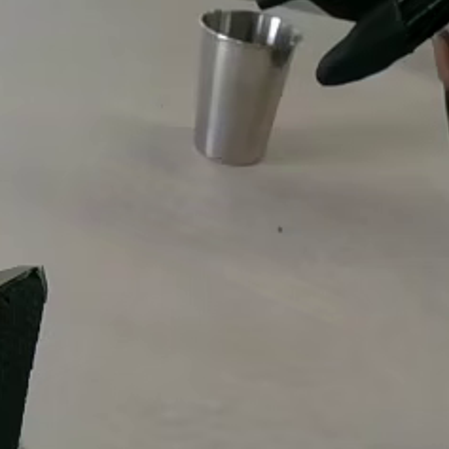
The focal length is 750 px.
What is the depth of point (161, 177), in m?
0.40
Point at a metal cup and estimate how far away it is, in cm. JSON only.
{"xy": [249, 48], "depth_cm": 38.1}
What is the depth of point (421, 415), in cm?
28.1
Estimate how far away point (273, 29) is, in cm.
41.4
